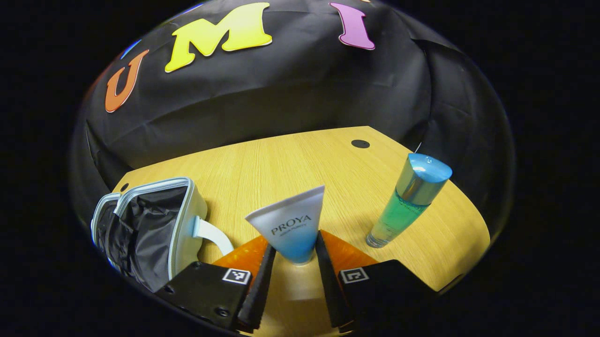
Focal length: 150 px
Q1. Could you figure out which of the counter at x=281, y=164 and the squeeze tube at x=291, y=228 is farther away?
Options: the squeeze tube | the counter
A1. the counter

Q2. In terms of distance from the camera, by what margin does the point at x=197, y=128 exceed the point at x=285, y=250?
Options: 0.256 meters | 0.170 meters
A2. 0.256 meters

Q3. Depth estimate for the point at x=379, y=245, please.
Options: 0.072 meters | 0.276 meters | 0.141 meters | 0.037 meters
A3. 0.141 meters

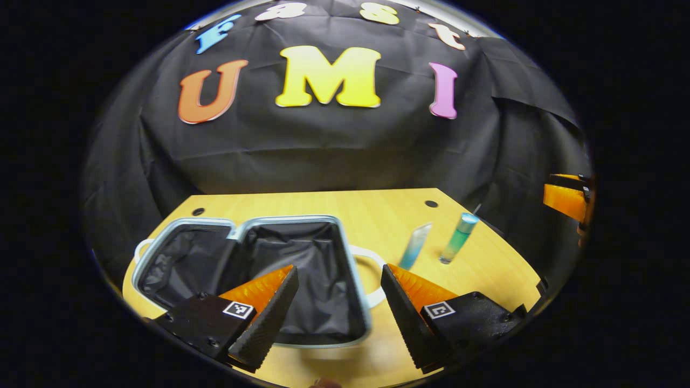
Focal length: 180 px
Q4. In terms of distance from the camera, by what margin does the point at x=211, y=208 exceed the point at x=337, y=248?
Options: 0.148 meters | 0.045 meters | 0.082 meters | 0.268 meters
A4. 0.148 meters

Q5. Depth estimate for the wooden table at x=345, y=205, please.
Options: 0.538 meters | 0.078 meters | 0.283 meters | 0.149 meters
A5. 0.538 meters

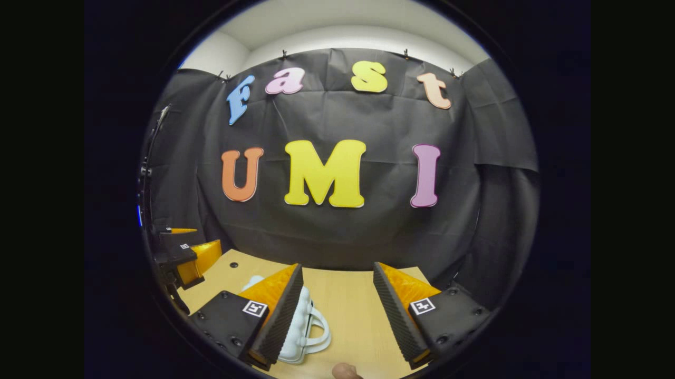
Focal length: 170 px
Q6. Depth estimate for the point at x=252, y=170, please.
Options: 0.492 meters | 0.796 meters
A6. 0.796 meters

